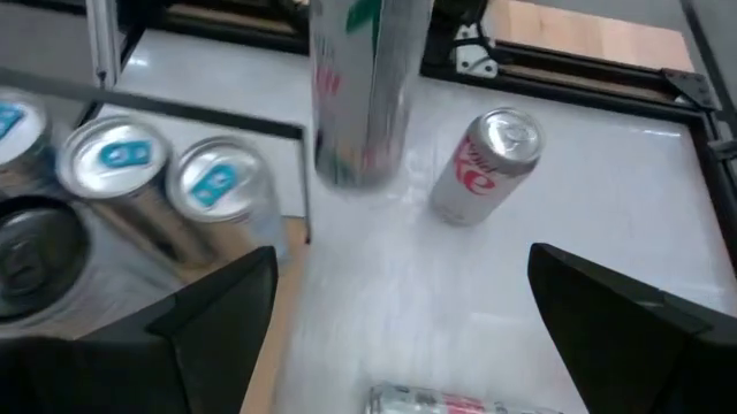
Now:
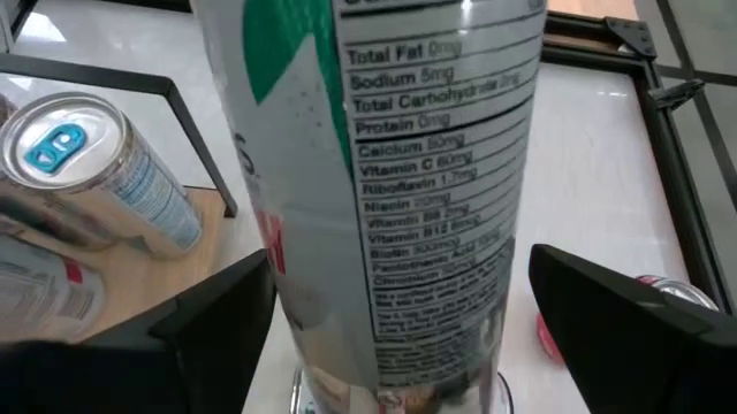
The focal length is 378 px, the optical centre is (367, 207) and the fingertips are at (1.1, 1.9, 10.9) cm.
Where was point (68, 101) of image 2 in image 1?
[219, 145]
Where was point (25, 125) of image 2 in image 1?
[187, 163]
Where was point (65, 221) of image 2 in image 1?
[182, 242]
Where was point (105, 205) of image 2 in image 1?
[239, 236]
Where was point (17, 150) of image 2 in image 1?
[181, 185]
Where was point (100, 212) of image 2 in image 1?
[227, 240]
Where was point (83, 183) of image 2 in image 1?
[234, 218]
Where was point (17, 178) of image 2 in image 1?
[181, 210]
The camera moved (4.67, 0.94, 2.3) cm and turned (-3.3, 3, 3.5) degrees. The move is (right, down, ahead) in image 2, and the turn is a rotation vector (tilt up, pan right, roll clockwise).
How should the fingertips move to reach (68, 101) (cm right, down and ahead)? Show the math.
Same point in image 1: (219, 145)
Lens distortion: small
With the camera's turn undone = (219, 145) rotated by (3.3, -3, -3.5) degrees = (190, 131)
Parallax in x = 190 - 68 = 122 px
Pixels from centre = 190 - 367 = -177 px
Depth = (focal length × move right - pixels from centre × move ahead) / parallax = (378 × 4.67 - (-177) × 2.3) / 122 = (1765.26 - (-407.1)) / 122 = 2172.36 / 122 = 17.8 cm
Right of the camera ≈ -14.3 cm
Down from the camera ≈ -5.1 cm
From the fingertips = (right, down, depth) - fingertips = (-14.3, -5.1, 17.8) - (1.1, 1.9, 10.9) = (-15.4, -7.0, 6.9) cm
Between the fingers? no
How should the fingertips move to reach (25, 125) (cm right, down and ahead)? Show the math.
Same point in image 1: (187, 163)
Lens distortion: small
With the camera's turn undone = (187, 163) rotated by (3.3, -3, -3.5) degrees = (157, 151)
Parallax in x = 157 - 25 = 132 px
Pixels from centre = 157 - 367 = -210 px
Depth = (focal length × move right - pixels from centre × move ahead) / parallax = (378 × 4.67 - (-210) × 2.3) / 132 = (1765.26 - (-483)) / 132 = 2248.26 / 132 = 17.0 cm
Right of the camera ≈ -15.6 cm
Down from the camera ≈ -3.7 cm
From the fingertips = (right, down, depth) - fingertips = (-15.6, -3.7, 17.0) - (1.1, 1.9, 10.9) = (-16.7, -5.6, 6.1) cm
Between the fingers? no
